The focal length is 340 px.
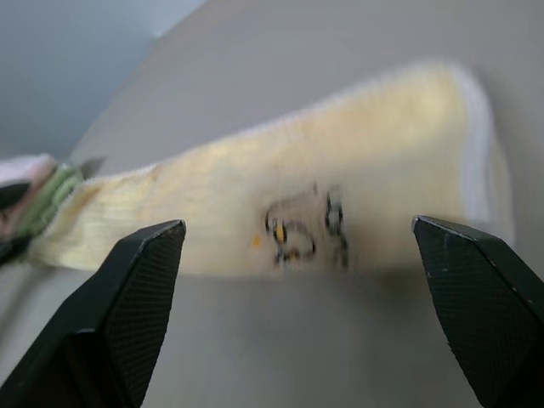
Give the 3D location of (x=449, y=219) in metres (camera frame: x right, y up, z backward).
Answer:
(0.060, -0.005, -0.110)

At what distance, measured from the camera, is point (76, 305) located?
0.060 m

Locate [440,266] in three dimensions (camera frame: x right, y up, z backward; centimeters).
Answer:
(4.5, -1.6, -8.7)

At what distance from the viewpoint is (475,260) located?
0.072m

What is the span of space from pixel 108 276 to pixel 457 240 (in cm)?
7.7

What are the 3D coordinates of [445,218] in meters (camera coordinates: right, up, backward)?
(0.059, -0.005, -0.110)

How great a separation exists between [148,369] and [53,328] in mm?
24

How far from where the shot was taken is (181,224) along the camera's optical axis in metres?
0.103

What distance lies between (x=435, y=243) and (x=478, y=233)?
0.012 metres

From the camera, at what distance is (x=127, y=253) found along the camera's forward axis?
0.072 metres

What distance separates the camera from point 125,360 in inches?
2.47

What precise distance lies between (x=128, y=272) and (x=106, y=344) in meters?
0.014

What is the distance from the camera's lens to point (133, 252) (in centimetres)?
7.2

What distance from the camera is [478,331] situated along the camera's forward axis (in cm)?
7.1

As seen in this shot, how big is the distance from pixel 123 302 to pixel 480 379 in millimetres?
75

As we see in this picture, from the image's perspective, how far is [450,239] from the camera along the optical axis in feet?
0.268

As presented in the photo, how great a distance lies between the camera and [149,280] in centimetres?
7.5
